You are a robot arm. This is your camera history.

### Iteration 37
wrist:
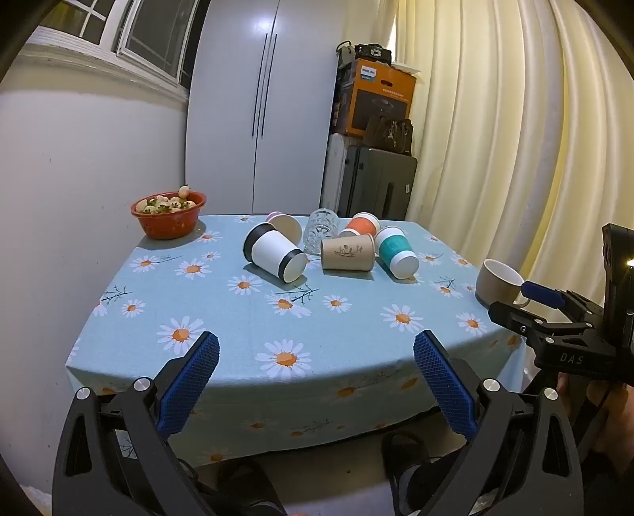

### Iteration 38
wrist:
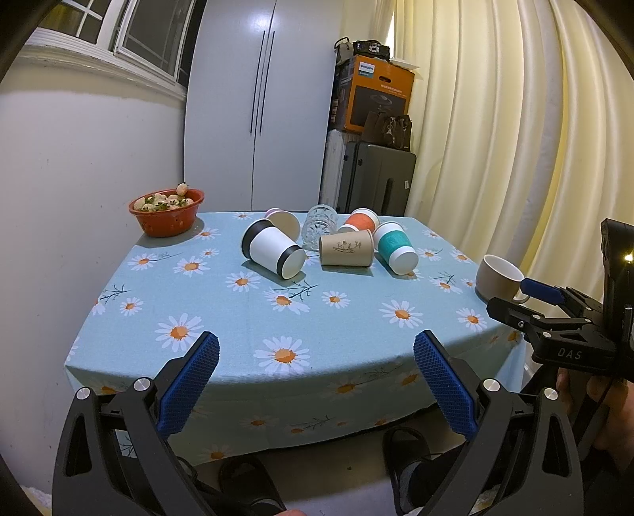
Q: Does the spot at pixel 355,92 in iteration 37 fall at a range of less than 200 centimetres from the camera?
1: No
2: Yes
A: 2
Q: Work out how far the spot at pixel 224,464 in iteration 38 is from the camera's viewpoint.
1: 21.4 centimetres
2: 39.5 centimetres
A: 2
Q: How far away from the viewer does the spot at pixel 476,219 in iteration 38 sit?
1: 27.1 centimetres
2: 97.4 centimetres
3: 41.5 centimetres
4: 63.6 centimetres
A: 2
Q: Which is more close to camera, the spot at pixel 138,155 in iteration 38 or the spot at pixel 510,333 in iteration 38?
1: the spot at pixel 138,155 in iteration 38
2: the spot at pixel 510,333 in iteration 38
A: 2
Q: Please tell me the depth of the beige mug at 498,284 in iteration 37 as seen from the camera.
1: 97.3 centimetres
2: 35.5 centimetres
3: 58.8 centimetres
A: 2
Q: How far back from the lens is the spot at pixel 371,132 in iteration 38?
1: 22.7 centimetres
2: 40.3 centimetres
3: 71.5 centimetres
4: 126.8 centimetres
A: 4
